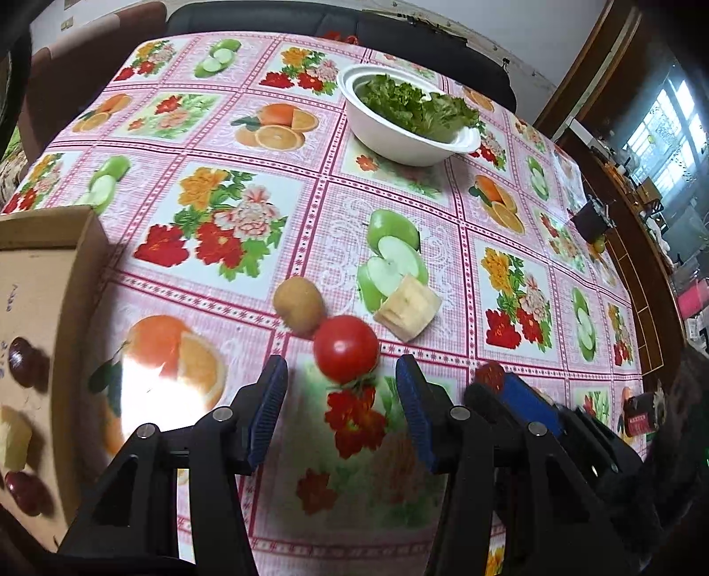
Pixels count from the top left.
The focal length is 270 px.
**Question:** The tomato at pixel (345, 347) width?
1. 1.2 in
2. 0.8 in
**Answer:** 1. 1.2 in

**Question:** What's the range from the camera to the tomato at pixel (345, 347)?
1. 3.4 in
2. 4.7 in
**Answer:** 2. 4.7 in

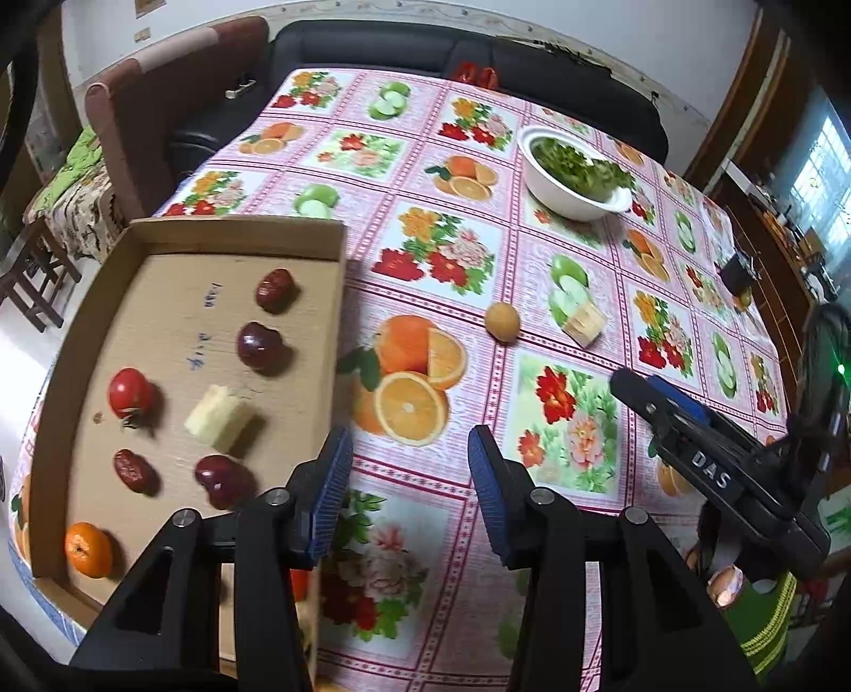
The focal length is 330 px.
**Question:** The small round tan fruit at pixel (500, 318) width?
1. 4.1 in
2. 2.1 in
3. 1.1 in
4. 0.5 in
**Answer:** 3. 1.1 in

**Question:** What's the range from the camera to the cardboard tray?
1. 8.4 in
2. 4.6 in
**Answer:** 1. 8.4 in

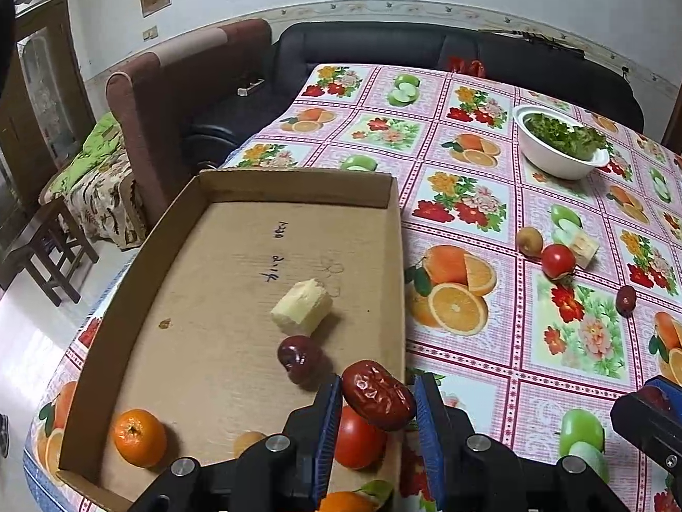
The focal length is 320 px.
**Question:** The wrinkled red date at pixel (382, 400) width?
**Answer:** 0.7 in

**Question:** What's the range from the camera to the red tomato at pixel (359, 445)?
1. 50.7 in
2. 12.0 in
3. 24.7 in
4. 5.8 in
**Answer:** 4. 5.8 in

